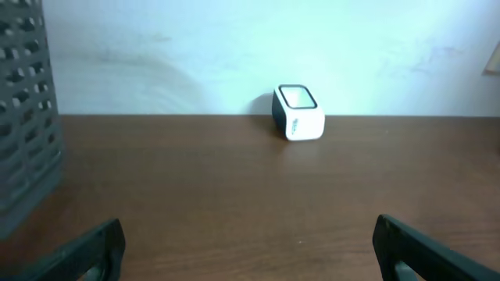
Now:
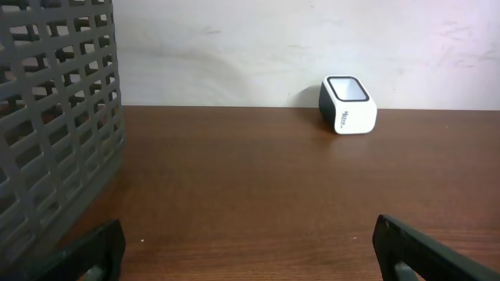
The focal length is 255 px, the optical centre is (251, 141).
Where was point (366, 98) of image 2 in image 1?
[315, 106]
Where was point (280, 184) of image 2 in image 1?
[231, 192]
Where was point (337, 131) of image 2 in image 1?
[288, 138]
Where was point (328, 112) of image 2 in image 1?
[280, 119]
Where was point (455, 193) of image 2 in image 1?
[391, 191]
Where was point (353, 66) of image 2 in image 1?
[302, 75]
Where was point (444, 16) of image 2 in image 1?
[378, 31]
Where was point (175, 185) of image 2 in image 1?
[120, 199]
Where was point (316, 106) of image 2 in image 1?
[270, 113]
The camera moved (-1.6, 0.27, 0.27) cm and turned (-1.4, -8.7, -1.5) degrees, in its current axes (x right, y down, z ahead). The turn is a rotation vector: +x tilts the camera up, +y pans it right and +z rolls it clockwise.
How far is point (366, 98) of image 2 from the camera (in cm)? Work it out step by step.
Match in image 1: (315, 106)
Lens distortion: small
Corrected for the turn = (315, 106) rotated by (1.4, 8.7, 1.5) degrees = (360, 100)
Shift in x = 360 − 366 = -6 px, too small to triangulate
Depth by eye ≈ 52.0 cm
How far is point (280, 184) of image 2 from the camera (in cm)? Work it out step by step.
Match in image 1: (231, 192)
Lens distortion: small
Corrected for the turn = (231, 192) rotated by (1.4, 8.7, 1.5) degrees = (269, 185)
Shift in x = 269 − 280 = -11 px
Pixels from centre = 269 − 251 = 18 px
Depth = (focal length × move right − pixels from centre × move ahead) ÷ shift = (255 × (-1.6) − 18 × 0.27) ÷ (-11) = (-408 − 4.86) ÷ (-11) = -412.86 ÷ (-11) = 37.5 cm
